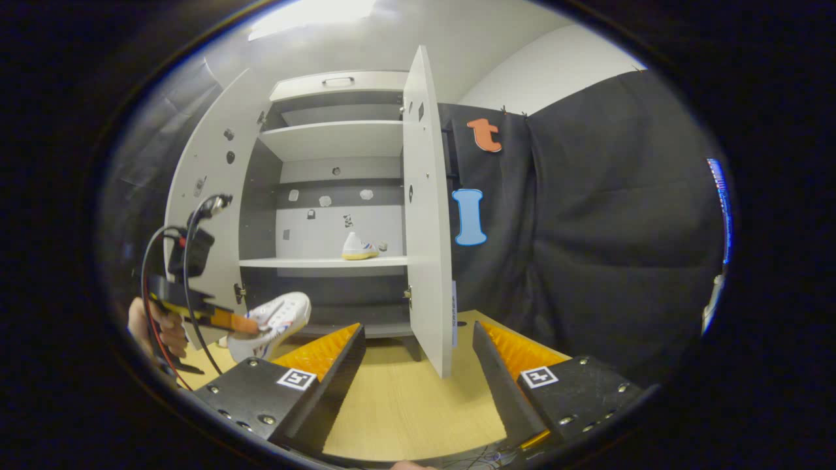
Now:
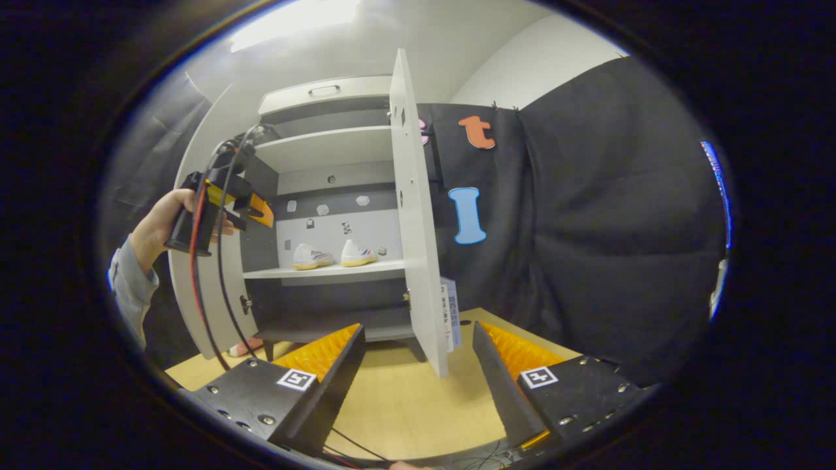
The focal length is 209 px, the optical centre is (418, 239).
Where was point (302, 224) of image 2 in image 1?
[303, 214]
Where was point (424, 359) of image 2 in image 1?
[422, 358]
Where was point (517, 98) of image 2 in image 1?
[526, 104]
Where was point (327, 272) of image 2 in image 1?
[326, 264]
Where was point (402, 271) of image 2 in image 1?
[404, 268]
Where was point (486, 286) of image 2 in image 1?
[483, 288]
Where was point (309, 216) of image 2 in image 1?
[311, 206]
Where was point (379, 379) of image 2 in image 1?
[373, 377]
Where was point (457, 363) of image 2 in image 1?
[454, 363]
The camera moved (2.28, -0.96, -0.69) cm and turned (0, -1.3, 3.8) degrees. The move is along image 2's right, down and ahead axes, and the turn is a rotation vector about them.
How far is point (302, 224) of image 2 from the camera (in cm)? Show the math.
In image 1: (303, 214)
Lens distortion: too large to triangulate
Estimated depth ≈ 72.3 cm
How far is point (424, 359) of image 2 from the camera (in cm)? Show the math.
In image 1: (422, 358)
Lens distortion: too large to triangulate
Estimated depth ≈ 47.3 cm
